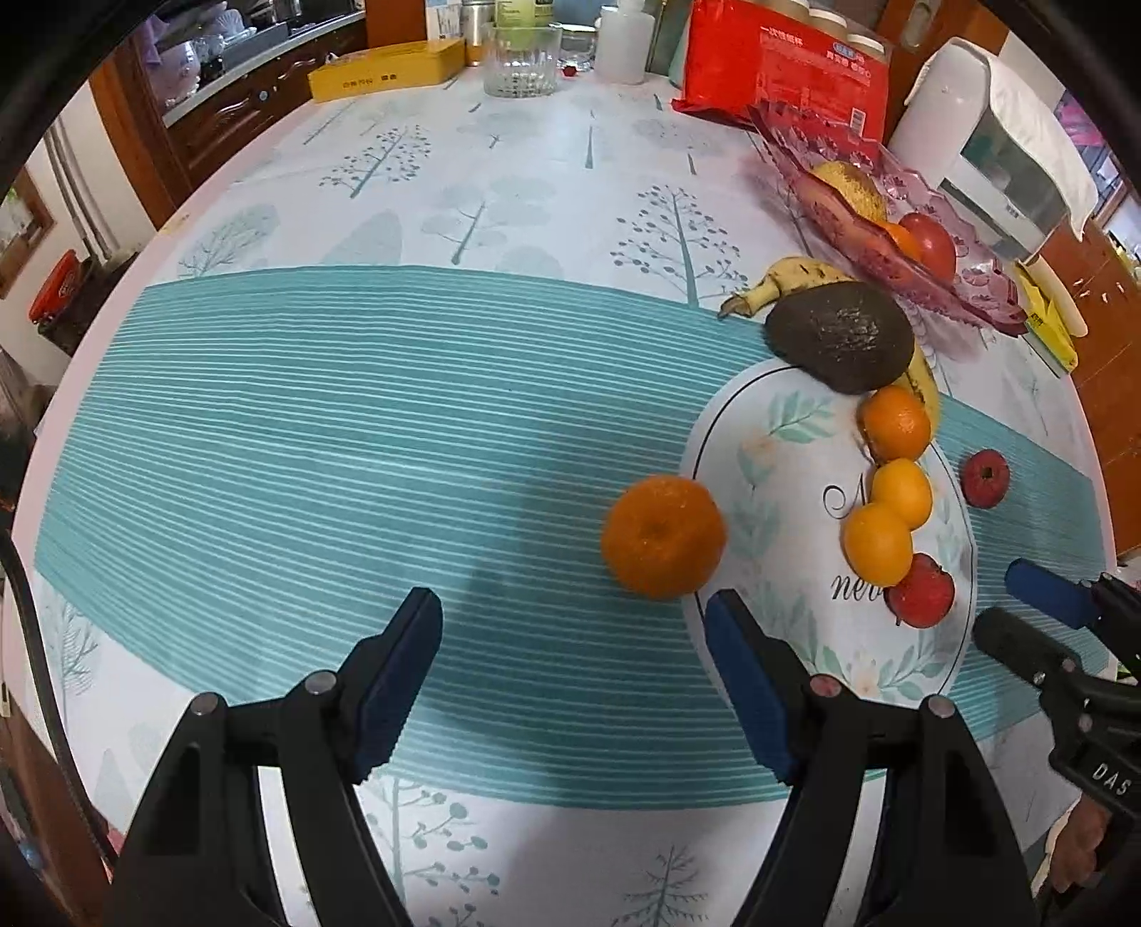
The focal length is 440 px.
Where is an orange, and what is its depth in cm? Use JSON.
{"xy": [663, 533], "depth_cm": 13.0}
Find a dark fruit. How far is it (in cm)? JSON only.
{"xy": [921, 600], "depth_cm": 13.7}
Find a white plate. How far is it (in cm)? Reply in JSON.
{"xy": [778, 448], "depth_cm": 18.4}
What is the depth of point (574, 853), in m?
0.117
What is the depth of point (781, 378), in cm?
19.9
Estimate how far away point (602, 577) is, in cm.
15.7
